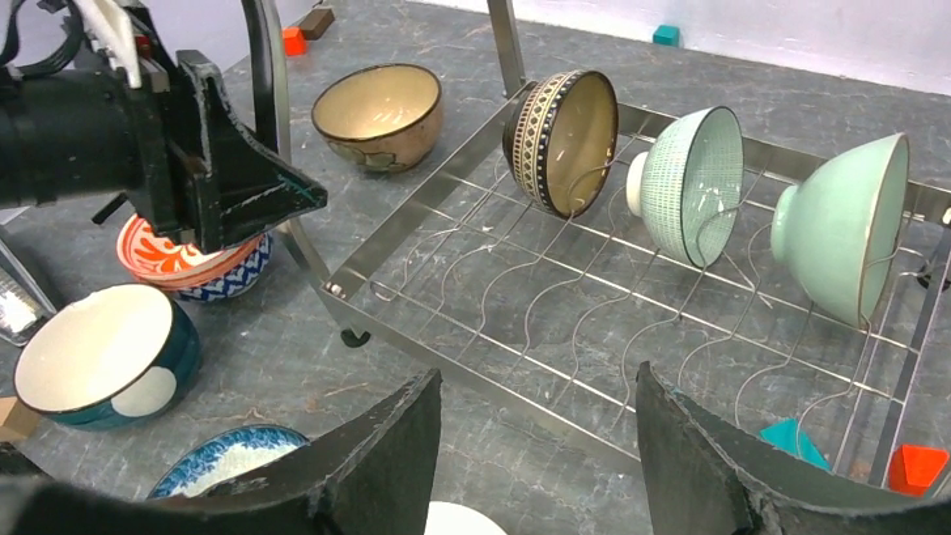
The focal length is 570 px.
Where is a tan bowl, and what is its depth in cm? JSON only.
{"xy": [378, 107], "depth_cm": 59.9}
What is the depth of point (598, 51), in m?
0.682
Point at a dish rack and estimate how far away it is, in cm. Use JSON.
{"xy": [533, 300], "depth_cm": 46.5}
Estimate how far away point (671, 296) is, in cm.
45.3
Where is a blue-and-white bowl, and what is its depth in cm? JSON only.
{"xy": [109, 360], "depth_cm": 41.5}
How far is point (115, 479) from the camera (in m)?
0.409
